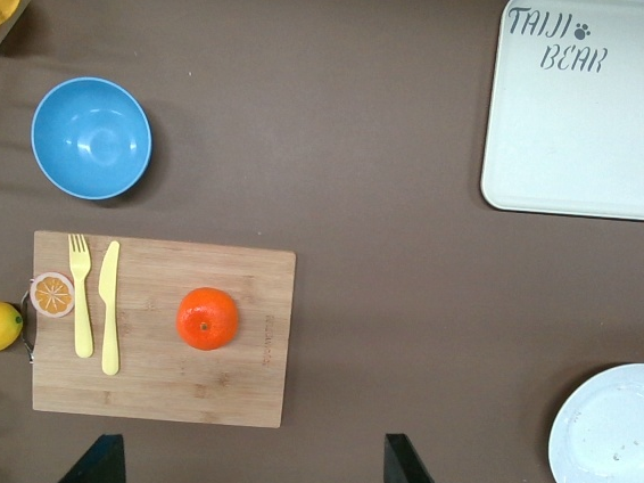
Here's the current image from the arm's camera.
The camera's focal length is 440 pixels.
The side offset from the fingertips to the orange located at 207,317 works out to 7.8cm left.
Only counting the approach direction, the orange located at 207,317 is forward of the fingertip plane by 34.8cm.
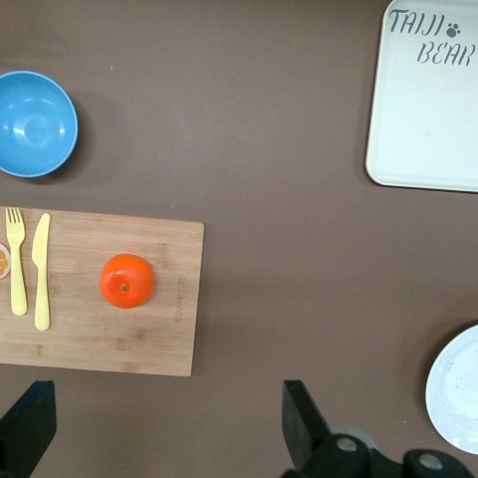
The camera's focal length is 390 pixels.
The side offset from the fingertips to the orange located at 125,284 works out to 8.1cm left.
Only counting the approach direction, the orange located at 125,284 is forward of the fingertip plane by 34.7cm.
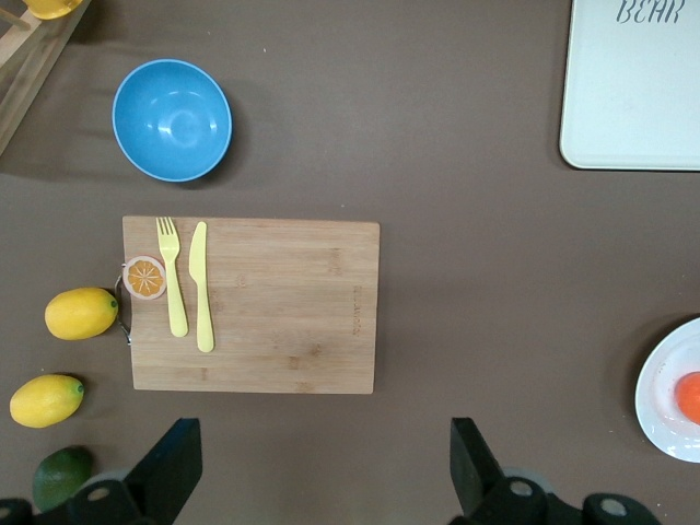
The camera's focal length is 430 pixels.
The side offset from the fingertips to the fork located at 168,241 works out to 22.6cm left.
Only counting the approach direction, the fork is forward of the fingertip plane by 38.2cm.
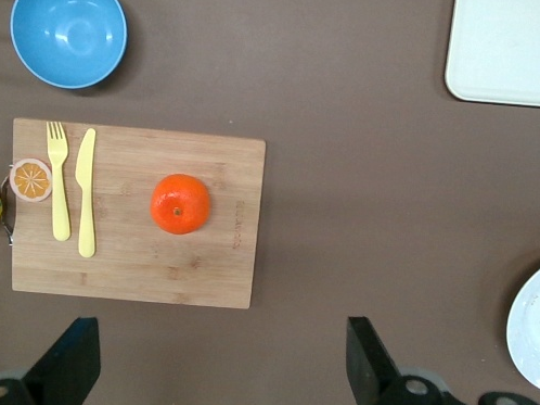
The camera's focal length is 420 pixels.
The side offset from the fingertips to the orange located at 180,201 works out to 7.5cm left.
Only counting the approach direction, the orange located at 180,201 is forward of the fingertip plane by 34.3cm.
